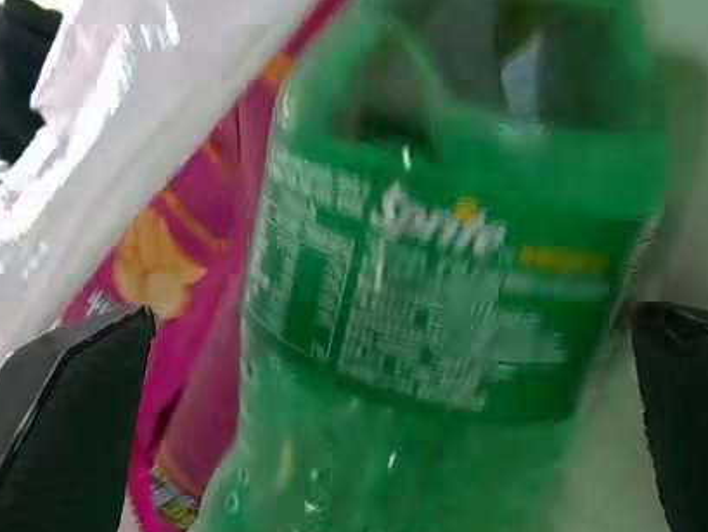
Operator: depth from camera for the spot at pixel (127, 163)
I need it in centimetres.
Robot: 17 centimeters
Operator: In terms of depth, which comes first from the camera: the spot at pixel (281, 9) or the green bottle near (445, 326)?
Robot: the green bottle near (445, 326)
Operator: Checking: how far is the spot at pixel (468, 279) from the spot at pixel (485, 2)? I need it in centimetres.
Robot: 4 centimeters
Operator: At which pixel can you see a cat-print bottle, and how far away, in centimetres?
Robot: not in this picture
